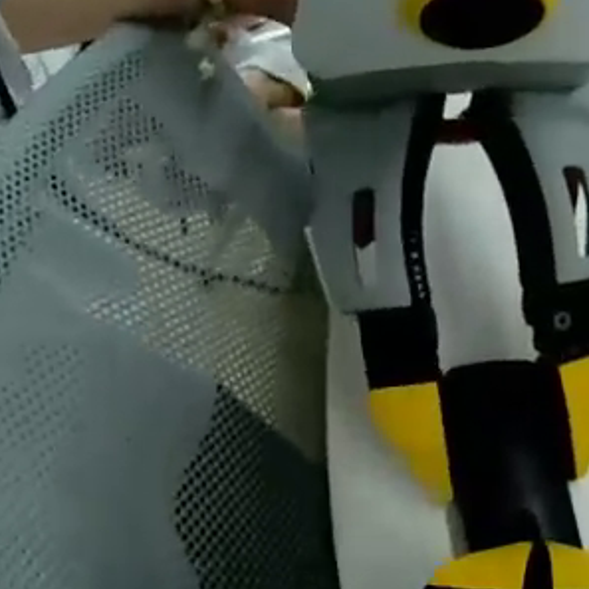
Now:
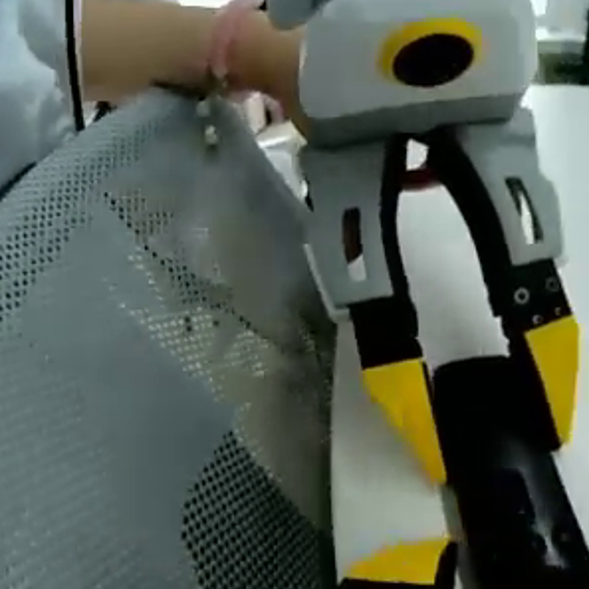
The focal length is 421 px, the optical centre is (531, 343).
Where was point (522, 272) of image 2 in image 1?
[567, 290]
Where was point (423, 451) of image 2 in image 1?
[439, 480]
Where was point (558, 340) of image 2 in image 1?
out of view
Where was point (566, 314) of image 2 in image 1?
out of view
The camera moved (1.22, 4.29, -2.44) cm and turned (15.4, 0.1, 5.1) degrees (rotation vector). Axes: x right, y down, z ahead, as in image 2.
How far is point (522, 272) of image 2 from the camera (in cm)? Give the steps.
In image 1: (567, 290)
Lens distortion: small
Corrected for the turn = (567, 290) rotated by (-15.4, -0.1, -5.1) degrees = (567, 401)
Shift in y = 401 - 272 = 129 px
Pixels from centre = 401 - 343 = 58 px
Depth = (focal length × move down - pixels from centre × move ahead) / shift = (421 × 4.29 - 58 × (-2.44)) / 129 = (1806.09 - (-141.52)) / 129 = 1947.61 / 129 = 15.1 cm
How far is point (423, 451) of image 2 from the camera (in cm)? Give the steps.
In image 1: (439, 480)
Lens distortion: too large to triangulate
Depth ≈ 13.7 cm
